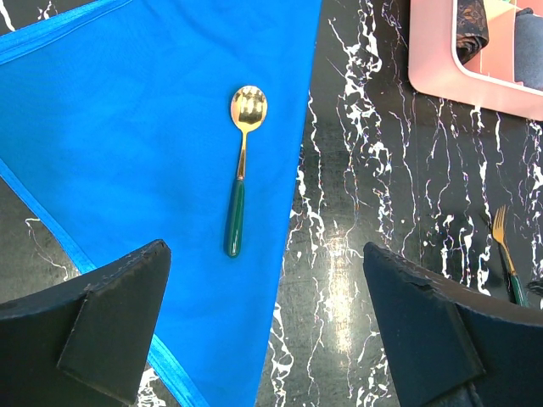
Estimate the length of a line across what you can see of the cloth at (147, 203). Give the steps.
Real size ≈ 25.7 cm
Edge pixels: (27, 203), (291, 203)
Apparent size = 291 − 27 = 264 px
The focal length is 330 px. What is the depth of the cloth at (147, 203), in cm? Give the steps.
Depth = focal length × real size ÷ apparent size = 330 × 25.7 ÷ 264 = 32.1 cm
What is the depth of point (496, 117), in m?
0.506
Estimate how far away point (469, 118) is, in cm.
48.6
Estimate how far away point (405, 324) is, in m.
0.106
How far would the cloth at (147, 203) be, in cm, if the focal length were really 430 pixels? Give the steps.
Depth = focal length × real size ÷ apparent size = 430 × 25.7 ÷ 264 = 41.9 cm
